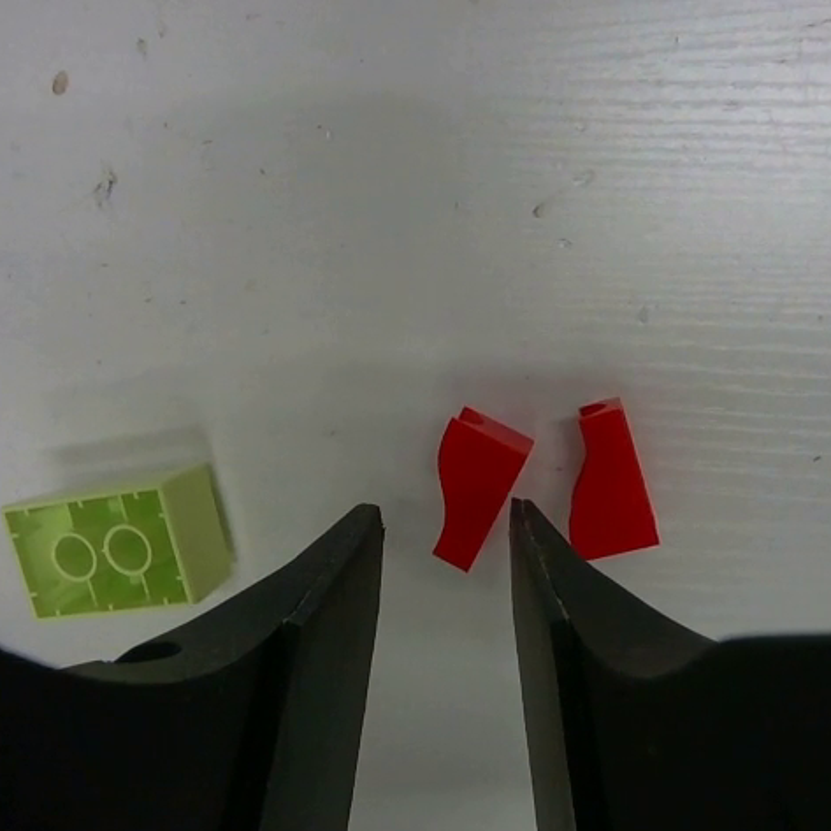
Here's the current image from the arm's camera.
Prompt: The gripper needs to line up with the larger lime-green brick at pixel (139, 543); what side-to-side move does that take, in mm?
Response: left: 76

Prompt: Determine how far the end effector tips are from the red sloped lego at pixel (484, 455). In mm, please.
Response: 17

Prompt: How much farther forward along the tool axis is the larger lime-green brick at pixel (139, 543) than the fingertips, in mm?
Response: 6

